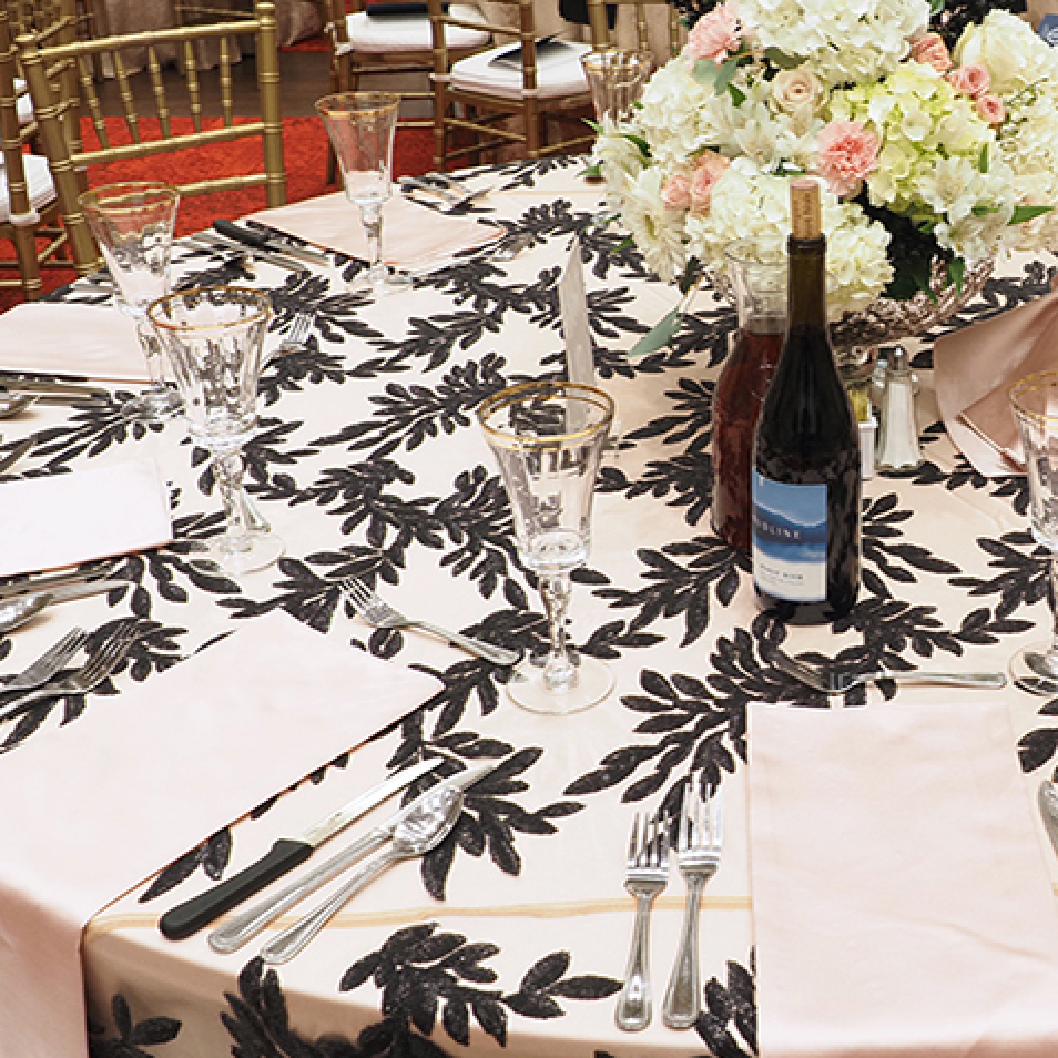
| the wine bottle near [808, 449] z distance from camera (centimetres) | 141.6 |
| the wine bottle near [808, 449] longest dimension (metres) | 0.279 |
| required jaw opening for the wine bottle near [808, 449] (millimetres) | 64 |
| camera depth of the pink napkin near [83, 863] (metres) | 1.247 |
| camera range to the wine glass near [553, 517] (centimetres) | 134.2 |
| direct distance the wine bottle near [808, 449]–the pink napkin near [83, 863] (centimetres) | 48.6 |
